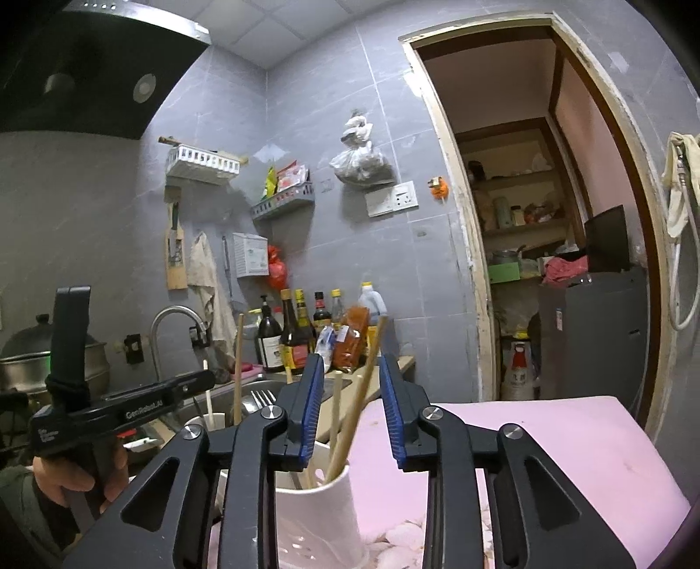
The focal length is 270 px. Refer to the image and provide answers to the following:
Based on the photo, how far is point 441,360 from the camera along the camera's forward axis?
0.778 metres

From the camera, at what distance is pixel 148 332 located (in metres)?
0.614

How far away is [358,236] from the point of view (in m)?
0.896

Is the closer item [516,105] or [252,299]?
[252,299]

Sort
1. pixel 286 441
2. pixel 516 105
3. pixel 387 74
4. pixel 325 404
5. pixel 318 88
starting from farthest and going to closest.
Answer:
pixel 516 105
pixel 318 88
pixel 387 74
pixel 325 404
pixel 286 441

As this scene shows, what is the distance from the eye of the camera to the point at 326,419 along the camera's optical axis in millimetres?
465

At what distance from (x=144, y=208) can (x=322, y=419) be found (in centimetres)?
78.0

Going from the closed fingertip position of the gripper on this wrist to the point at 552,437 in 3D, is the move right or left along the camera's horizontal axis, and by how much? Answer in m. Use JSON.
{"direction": "right", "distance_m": 0.268}

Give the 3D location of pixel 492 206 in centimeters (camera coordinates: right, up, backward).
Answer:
(110.3, 64.8, -175.4)

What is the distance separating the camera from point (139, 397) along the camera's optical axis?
0.120m

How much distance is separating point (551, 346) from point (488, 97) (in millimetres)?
1862

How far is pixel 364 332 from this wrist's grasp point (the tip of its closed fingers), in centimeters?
66.1

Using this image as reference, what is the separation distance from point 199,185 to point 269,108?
643 mm

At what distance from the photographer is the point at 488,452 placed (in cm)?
6.0

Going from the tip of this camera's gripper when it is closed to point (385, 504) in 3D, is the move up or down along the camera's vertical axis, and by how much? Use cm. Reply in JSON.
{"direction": "down", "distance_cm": 19.1}

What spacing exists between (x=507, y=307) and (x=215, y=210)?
1.923 metres

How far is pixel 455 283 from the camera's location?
2.447 ft

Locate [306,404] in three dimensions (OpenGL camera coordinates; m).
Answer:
(-0.014, -0.039, -0.086)

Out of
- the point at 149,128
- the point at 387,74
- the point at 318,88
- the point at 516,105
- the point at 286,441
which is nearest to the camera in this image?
the point at 286,441

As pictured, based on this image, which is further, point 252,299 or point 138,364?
point 252,299

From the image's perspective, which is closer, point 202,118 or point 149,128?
point 149,128

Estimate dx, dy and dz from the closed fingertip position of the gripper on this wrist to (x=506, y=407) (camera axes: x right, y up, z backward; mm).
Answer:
(257, -151, -222)

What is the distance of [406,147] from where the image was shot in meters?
0.782

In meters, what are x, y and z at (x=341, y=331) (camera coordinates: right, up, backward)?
(-0.017, -0.119, -0.799)

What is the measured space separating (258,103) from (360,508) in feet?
5.022

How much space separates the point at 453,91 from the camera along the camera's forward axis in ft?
5.069

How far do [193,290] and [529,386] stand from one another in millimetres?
1854
